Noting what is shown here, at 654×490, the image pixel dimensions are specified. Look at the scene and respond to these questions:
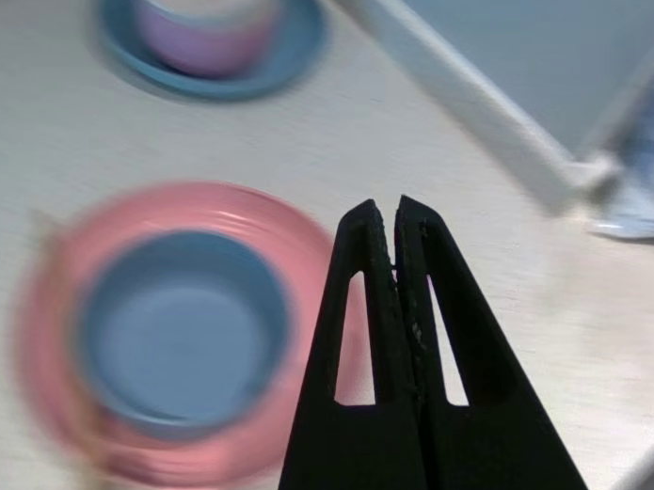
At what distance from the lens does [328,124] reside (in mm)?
473

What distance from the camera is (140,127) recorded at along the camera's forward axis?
437 millimetres

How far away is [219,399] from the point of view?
336 millimetres

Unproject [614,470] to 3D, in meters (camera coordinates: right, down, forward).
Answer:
(0.175, 0.138, 0.368)

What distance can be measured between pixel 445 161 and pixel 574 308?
5.73 inches

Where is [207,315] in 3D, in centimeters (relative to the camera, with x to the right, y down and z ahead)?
(-7.1, 4.1, 36.2)

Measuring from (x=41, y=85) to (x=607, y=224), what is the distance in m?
0.429

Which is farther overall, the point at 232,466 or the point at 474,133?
the point at 474,133

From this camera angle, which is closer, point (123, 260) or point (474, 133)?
point (123, 260)

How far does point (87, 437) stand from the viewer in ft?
0.994

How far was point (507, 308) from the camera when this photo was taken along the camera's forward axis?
0.414 meters

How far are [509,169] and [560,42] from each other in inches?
4.05

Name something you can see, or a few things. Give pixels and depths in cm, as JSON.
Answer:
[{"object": "blue-grey bowl", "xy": [182, 330], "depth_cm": 35.5}, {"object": "pink plate", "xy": [61, 365], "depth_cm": 32.2}]

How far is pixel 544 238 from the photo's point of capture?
17.89 inches

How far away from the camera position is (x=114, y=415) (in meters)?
0.312

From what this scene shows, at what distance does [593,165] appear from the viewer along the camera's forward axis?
45.6 cm

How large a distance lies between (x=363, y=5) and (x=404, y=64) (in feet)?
0.228
